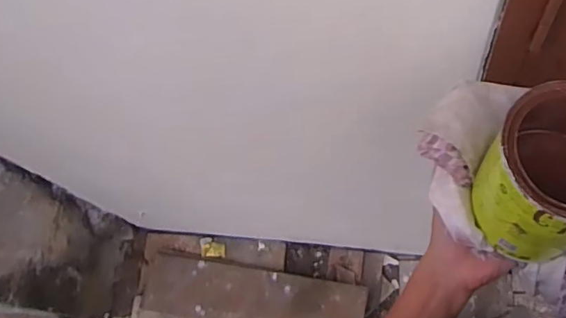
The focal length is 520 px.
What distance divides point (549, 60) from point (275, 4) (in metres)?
1.074

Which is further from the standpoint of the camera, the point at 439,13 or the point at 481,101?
the point at 439,13

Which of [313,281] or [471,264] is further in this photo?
[313,281]

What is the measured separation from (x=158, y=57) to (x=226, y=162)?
1.196 feet

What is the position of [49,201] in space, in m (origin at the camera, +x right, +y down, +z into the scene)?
(-0.509, 0.094, 1.266)

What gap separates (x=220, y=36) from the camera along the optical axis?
56.75 inches

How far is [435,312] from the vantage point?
0.441 metres

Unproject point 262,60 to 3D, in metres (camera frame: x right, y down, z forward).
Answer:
(-0.053, -0.281, 1.527)

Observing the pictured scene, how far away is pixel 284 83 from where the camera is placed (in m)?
1.567

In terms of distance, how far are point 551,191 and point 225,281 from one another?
3.949 ft

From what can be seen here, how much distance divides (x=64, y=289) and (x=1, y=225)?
0.936ft

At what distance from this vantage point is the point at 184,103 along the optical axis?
1445 mm

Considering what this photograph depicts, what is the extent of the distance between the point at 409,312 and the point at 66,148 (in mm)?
1006

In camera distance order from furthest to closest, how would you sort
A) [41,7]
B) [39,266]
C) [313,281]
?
[313,281], [39,266], [41,7]

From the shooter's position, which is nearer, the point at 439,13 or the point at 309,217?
the point at 439,13

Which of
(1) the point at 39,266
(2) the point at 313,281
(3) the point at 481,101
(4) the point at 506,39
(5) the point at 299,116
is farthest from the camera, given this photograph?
(5) the point at 299,116

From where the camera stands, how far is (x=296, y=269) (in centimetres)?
152.1

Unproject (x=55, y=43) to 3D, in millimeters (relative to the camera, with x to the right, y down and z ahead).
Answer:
(-464, -241, 1180)

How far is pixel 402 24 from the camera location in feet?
5.042

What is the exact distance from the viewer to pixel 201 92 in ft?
4.812

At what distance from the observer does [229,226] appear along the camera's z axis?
160.9cm

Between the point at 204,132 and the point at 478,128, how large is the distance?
1.157 m

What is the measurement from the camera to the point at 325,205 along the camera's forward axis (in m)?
1.740
